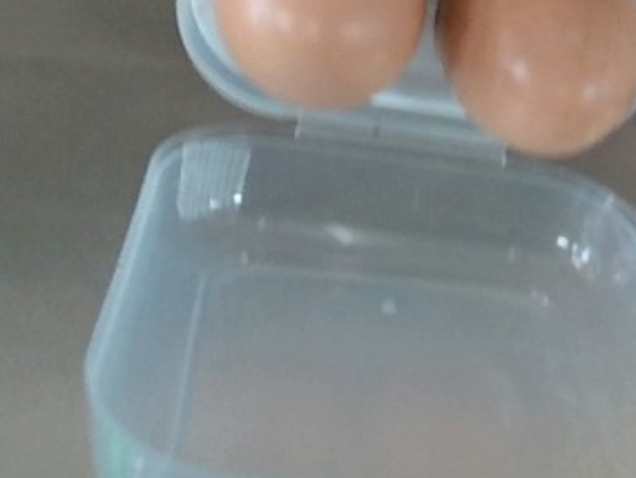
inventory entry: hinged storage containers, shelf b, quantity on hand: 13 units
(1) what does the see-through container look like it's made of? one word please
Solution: plastic
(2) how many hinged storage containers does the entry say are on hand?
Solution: 13 units
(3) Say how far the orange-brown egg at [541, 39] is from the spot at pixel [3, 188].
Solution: It comes to 15.4 cm.
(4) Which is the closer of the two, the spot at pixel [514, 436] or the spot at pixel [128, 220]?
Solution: The spot at pixel [514, 436] is in front.
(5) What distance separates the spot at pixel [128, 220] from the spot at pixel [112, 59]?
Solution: Around 5.2 cm.
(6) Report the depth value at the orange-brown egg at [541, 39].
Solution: About 16.6 cm from the camera.
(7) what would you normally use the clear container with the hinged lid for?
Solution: it's normally used for storing small items or food.
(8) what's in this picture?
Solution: an open, empty see-through container with a hinged lid, and two smooth brown egg-like objects at the top, over a plain grey-brown surface.
